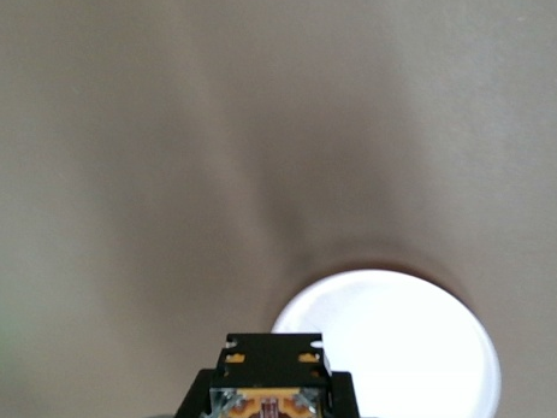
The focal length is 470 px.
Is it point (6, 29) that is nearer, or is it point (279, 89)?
point (279, 89)

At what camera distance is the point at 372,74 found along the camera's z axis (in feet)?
1.10

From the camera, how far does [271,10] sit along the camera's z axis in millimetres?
345

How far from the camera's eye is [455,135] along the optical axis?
32.9 cm

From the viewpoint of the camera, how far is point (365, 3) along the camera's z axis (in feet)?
1.07

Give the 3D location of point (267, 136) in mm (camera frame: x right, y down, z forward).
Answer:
(-8, -56, 366)

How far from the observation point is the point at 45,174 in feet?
1.40

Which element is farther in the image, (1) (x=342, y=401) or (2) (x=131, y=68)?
(2) (x=131, y=68)

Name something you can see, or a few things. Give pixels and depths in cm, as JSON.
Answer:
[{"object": "orange switch", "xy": [271, 416], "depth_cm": 12.5}]

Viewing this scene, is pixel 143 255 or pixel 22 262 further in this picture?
pixel 22 262

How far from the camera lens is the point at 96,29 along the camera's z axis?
0.38 meters

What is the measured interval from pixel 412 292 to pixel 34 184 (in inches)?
13.49

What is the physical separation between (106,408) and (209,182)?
26.3 cm

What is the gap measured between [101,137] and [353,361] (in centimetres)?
28.3

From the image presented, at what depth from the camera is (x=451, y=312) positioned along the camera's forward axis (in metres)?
0.35

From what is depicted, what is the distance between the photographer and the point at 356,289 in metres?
0.37

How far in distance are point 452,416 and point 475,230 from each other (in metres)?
0.16

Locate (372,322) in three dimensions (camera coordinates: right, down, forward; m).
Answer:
(0.076, 0.092, 0.370)
